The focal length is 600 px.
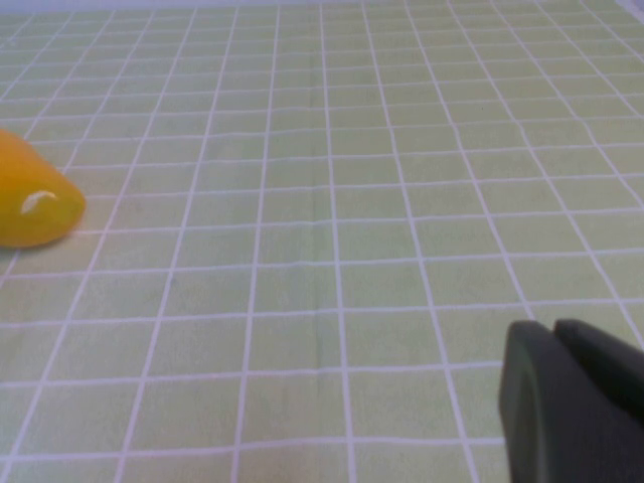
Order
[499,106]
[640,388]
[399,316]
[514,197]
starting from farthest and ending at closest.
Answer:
[499,106], [514,197], [399,316], [640,388]

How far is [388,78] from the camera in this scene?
1.974 ft

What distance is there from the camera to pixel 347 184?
0.453 m

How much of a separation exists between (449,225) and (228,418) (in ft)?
0.667

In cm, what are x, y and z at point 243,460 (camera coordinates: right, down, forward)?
(-3.2, 9.6, 27.6)

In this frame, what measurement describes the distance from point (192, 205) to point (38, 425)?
0.611 feet

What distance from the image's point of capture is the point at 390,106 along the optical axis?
55.5 cm

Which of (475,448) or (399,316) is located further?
(399,316)

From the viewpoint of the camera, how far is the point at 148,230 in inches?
16.13

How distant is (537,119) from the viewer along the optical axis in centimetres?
53.3

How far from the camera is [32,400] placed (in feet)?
0.995

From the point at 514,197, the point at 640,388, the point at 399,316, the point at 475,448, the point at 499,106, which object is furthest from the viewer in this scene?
the point at 499,106

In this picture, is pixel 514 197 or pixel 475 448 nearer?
pixel 475 448

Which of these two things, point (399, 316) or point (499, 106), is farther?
point (499, 106)

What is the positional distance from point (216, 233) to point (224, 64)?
0.942ft

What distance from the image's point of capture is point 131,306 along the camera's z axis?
0.354 metres

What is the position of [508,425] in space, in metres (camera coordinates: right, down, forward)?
(0.037, 0.034, 0.116)

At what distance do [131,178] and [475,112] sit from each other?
11.92 inches

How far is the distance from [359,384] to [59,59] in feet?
1.695

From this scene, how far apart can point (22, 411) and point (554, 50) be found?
61.0 centimetres

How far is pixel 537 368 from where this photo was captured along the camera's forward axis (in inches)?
3.77

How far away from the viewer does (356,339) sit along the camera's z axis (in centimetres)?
33.2

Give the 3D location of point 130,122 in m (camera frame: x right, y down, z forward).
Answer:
(-0.159, -0.110, 0.530)
